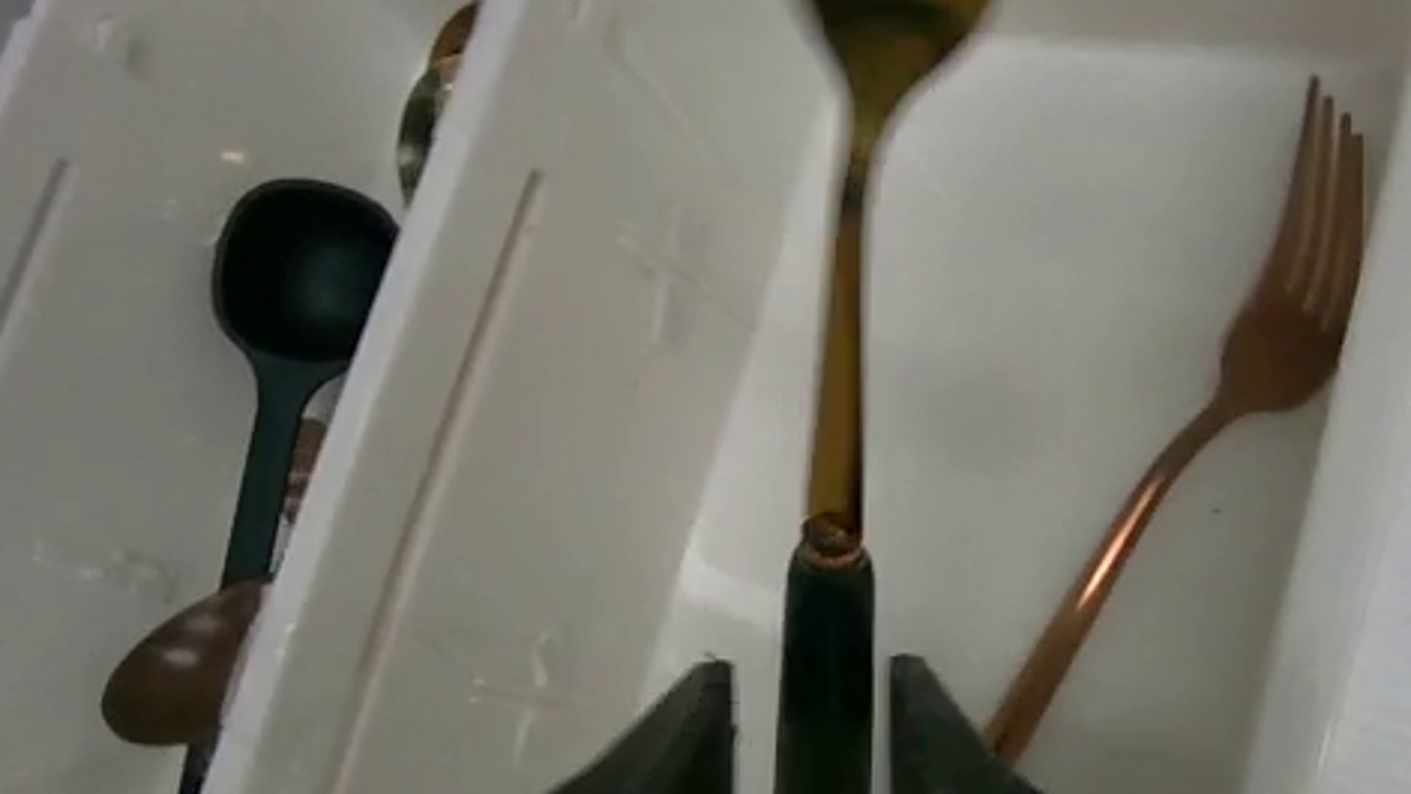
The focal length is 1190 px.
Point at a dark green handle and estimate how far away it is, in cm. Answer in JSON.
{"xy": [825, 732], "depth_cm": 14.2}
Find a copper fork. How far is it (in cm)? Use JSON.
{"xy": [1289, 328], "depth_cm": 21.3}
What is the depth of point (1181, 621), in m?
0.213
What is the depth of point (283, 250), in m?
0.288
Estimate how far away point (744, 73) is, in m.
0.241
